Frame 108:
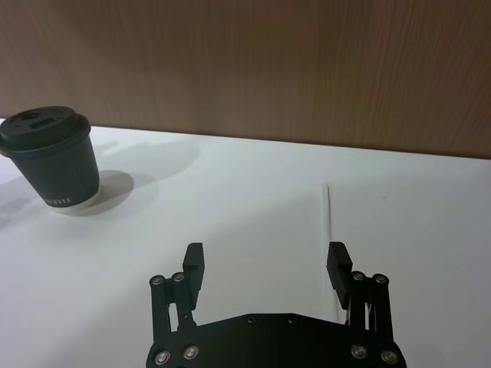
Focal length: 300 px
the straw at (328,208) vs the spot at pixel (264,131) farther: The spot at pixel (264,131)
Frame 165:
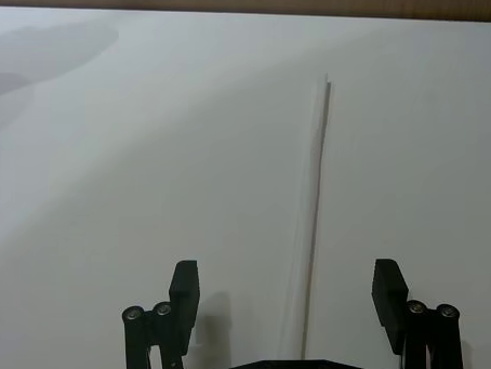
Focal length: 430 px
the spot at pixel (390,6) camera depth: 35 centimetres
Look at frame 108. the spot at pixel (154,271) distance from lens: 29 centimetres
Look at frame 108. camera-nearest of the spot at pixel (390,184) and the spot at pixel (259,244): The spot at pixel (259,244)
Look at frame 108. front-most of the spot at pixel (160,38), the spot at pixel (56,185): The spot at pixel (56,185)
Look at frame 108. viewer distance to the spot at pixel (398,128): 42 centimetres
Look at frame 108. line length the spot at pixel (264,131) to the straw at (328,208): 18 centimetres
